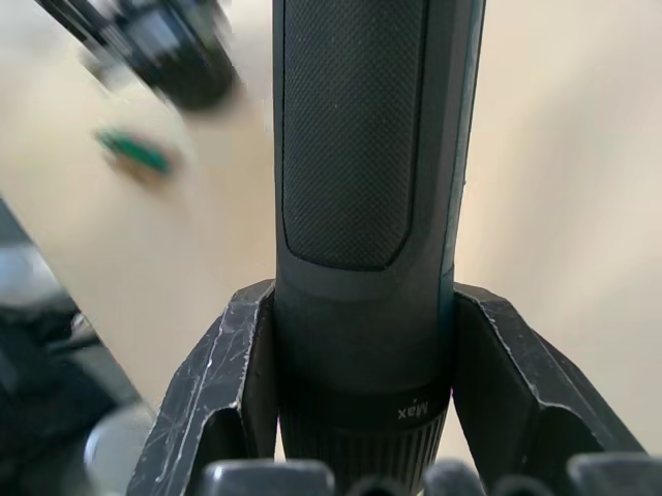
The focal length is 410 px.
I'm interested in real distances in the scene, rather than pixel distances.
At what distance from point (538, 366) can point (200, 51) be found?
21.1 cm

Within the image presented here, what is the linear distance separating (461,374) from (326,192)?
0.046 metres

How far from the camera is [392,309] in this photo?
0.223 feet

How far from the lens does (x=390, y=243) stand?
6.4cm

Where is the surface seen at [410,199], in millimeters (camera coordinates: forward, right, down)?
(63, 12, -7)

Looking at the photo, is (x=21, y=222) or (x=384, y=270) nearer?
(x=384, y=270)

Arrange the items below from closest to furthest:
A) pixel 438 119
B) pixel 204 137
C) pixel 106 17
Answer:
pixel 438 119
pixel 106 17
pixel 204 137

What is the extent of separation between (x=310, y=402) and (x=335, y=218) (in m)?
0.037

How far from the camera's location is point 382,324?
0.069m

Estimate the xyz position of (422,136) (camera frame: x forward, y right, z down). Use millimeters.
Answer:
(61, 14, -16)

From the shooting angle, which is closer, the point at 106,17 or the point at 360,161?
the point at 360,161

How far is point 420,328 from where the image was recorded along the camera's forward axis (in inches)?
2.80

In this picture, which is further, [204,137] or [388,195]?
[204,137]

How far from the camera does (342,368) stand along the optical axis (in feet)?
0.237

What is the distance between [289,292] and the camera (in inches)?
2.88

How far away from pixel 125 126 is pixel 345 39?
237 mm

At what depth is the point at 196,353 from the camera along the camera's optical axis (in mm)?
66

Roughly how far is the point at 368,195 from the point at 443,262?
19 mm

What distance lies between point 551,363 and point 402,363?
24mm

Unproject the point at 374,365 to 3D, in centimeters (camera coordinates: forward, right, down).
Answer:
(7.1, 0.8, 2.1)

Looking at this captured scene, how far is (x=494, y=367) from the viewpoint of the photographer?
66 millimetres

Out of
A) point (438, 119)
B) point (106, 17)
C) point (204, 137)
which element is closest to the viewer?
point (438, 119)

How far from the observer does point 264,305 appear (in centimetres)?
7.8
